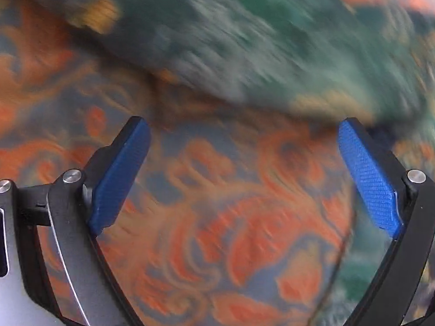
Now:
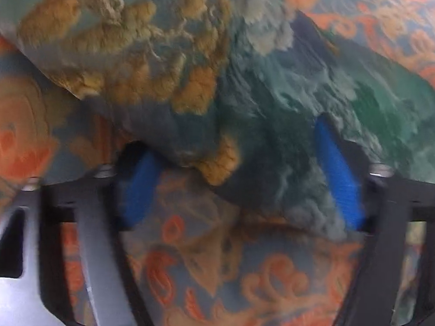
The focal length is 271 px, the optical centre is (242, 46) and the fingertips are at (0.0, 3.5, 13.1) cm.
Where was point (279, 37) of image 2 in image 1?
out of view
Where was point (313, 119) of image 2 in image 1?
[194, 2]
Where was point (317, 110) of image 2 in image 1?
out of view
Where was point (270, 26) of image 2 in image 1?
out of view
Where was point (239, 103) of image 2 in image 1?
out of view
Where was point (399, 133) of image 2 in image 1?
[289, 18]
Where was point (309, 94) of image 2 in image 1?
out of view
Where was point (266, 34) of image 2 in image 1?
out of view
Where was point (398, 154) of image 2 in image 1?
[290, 33]
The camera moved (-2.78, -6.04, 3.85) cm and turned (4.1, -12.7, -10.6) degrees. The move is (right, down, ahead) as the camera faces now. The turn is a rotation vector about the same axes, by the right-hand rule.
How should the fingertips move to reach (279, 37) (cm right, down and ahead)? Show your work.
In image 1: out of view, so can't triangulate
Estimated depth ≈ 17.3 cm
Right of the camera = (x - centre x) * depth / focal length = (279 - 242) * 17.3 / 271 = 2.4 cm
Down from the camera = (y - centre y) * depth / focal length = (37 - 46) * 17.3 / 271 = -0.6 cm
Offset = (right, down, depth) - fingertips = (2.4, -0.6, 17.3) - (0.0, 3.5, 13.1) = (2.4, -4.1, 4.2) cm
Between the fingers? no
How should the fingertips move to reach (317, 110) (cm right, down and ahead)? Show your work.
In image 1: out of view, so can't triangulate
Estimated depth ≈ 15.3 cm
Right of the camera ≈ 4.4 cm
Down from the camera ≈ 3.8 cm
Offset = (right, down, depth) - fingertips = (4.4, 3.8, 15.3) - (0.0, 3.5, 13.1) = (4.4, 0.3, 2.2) cm
Between the fingers? no
